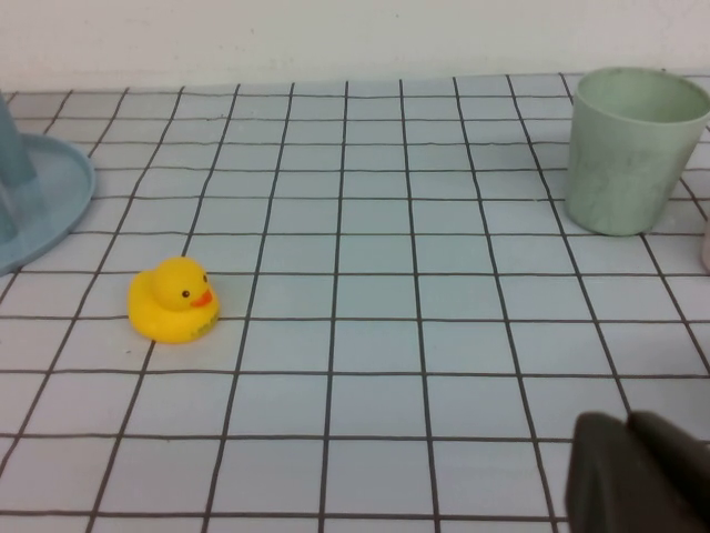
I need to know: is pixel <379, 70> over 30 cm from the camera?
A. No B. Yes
B
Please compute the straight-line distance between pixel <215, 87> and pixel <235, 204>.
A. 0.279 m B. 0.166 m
B
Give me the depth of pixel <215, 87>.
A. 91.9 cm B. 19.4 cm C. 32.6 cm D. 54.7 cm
D
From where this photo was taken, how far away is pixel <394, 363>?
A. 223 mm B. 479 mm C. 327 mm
C
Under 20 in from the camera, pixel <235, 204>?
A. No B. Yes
B
